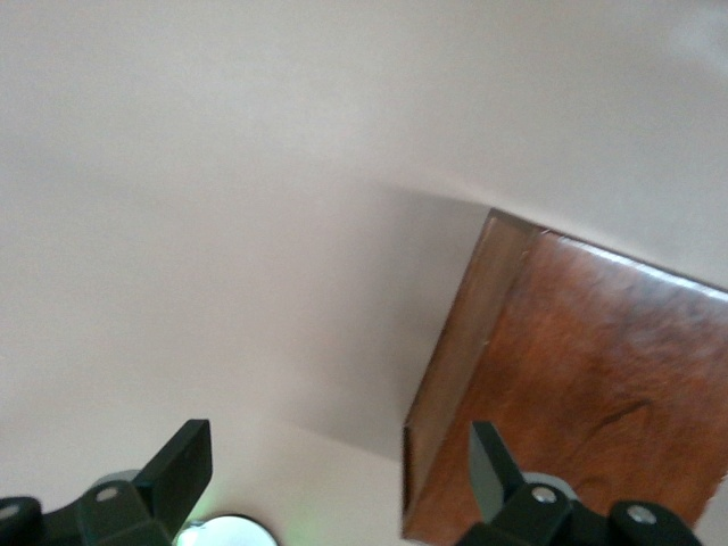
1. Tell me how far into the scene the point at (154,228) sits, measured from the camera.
approx. 62.4cm
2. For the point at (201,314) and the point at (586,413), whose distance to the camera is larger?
the point at (201,314)
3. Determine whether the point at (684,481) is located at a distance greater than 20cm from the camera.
yes
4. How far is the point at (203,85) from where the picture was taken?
approx. 57.4cm
